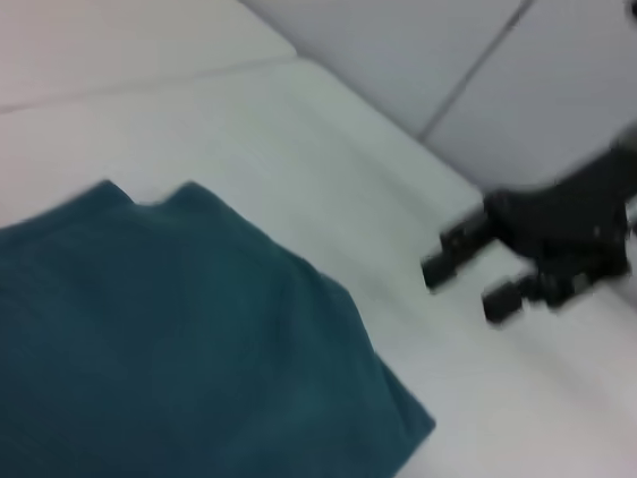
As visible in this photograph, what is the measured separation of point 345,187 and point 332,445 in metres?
0.309

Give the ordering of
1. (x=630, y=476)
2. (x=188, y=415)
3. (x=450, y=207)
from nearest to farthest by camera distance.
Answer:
(x=188, y=415), (x=630, y=476), (x=450, y=207)

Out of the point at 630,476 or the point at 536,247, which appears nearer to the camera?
the point at 536,247

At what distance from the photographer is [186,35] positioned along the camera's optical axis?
71.5cm

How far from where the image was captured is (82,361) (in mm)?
344

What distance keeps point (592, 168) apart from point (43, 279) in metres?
0.333

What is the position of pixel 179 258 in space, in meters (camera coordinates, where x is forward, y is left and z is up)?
(0.437, 0.088, -0.013)

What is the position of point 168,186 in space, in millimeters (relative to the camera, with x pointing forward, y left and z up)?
(500, 109, 38)

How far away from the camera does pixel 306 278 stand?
0.480 meters

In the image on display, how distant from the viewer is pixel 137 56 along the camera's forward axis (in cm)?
62.5

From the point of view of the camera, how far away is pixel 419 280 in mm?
593

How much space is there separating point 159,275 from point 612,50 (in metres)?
0.551

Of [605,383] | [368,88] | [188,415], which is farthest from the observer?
[368,88]

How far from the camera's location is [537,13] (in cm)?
75.2

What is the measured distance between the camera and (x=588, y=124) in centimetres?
76.3

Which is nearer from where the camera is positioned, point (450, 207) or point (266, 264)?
point (266, 264)

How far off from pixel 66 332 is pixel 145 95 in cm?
28.4

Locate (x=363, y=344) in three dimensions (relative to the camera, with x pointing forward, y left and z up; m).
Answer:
(0.461, -0.030, -0.071)

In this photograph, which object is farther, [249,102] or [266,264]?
[249,102]

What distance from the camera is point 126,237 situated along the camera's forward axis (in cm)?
42.5

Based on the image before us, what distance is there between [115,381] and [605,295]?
0.615 m

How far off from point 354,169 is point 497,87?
0.220 meters

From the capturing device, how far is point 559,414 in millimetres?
550
